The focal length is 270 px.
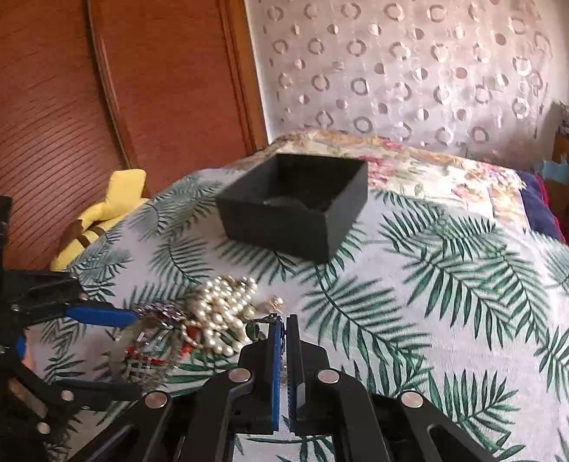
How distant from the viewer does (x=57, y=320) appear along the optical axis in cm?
22.8

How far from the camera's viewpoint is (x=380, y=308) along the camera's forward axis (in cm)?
19.6

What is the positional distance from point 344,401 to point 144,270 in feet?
0.940

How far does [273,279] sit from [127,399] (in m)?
0.160

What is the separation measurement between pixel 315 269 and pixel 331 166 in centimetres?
13.9

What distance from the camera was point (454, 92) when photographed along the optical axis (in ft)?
4.611

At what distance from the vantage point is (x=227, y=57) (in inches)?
44.61

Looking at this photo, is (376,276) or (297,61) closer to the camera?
(376,276)

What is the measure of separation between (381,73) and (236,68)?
1.086m

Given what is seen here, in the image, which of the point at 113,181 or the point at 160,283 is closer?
the point at 160,283

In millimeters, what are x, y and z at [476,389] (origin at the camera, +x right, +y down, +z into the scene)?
(131, 102, 121)

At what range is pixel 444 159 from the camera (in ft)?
3.624

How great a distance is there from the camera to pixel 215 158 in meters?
1.254

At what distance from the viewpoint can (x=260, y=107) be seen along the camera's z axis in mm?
2224

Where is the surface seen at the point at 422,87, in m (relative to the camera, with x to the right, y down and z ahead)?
(0.975, -1.052, 1.528)

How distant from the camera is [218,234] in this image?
0.317 m

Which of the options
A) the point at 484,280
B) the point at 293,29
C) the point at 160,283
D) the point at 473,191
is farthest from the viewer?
the point at 293,29

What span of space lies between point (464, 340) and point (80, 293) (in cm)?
29.7

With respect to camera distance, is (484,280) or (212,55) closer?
(484,280)

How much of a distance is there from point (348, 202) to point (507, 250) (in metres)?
0.190

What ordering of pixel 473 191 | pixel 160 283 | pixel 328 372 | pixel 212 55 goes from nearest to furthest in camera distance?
pixel 328 372
pixel 160 283
pixel 473 191
pixel 212 55

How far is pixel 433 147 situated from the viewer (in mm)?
1732

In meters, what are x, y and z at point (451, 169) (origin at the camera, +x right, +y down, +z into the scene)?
(0.753, -0.295, 1.022)
